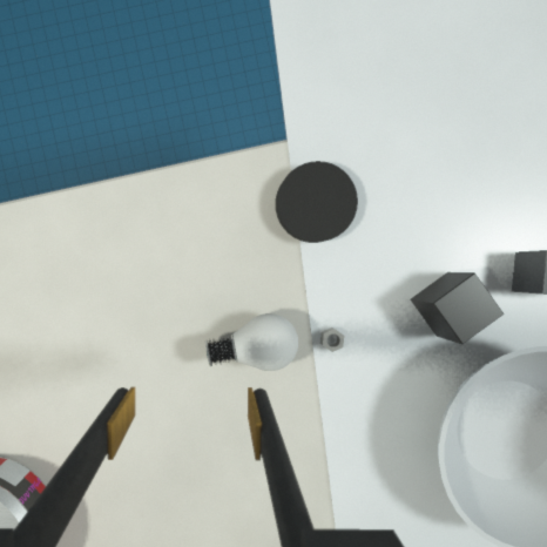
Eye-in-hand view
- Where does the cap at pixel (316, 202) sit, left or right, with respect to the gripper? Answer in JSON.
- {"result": "right"}
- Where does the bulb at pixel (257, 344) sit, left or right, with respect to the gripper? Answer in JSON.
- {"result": "right"}
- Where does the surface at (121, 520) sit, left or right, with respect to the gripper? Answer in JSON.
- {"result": "left"}
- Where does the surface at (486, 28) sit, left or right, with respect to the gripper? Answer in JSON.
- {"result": "right"}
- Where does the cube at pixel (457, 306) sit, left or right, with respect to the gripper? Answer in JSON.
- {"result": "right"}
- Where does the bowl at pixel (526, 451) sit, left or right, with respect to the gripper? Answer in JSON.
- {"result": "right"}
